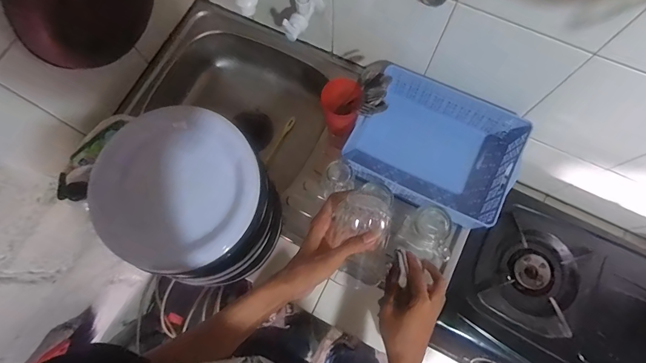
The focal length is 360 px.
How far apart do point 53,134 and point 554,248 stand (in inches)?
39.32

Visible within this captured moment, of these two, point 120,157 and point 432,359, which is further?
point 432,359

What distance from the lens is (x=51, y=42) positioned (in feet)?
1.75

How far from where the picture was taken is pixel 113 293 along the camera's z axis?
41.76 inches

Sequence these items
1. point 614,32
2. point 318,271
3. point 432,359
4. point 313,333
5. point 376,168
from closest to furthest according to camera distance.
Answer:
point 318,271, point 614,32, point 376,168, point 432,359, point 313,333

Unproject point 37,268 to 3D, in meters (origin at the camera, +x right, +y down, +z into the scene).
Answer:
(-0.604, 0.184, 0.763)

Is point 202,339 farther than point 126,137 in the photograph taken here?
No

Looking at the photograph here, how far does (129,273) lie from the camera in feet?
3.64

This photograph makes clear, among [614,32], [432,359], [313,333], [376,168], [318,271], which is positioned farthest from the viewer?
[313,333]

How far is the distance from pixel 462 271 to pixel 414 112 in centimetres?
35.6

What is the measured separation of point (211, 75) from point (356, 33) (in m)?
0.38

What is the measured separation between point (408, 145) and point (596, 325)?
0.52 meters

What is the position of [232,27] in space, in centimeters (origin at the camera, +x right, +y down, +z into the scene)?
(-20.7, -35.2, 82.2)

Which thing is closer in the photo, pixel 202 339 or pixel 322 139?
pixel 202 339

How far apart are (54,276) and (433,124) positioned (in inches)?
36.27

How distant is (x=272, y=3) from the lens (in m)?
0.75

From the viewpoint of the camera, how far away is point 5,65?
0.50 metres

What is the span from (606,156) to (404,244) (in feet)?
1.38

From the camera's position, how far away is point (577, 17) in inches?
17.75

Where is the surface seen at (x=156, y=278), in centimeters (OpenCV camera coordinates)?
(-57.2, 33.3, 123.3)

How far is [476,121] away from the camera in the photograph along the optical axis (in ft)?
2.29

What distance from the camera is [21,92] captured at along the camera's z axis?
54.3cm

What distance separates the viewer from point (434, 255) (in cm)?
67.3
